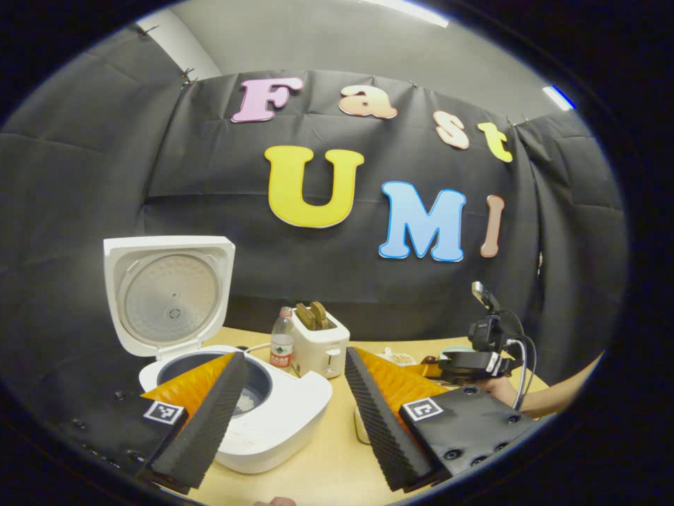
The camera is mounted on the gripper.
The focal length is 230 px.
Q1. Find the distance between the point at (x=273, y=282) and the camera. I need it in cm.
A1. 77.6 centimeters

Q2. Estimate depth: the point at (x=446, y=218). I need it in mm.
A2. 828 millimeters

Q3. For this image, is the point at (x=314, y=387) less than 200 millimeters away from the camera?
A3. nope

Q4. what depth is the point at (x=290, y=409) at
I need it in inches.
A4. 9.7 inches

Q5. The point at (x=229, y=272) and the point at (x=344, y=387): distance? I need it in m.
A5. 0.485 meters

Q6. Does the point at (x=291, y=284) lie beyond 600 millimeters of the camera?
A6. yep

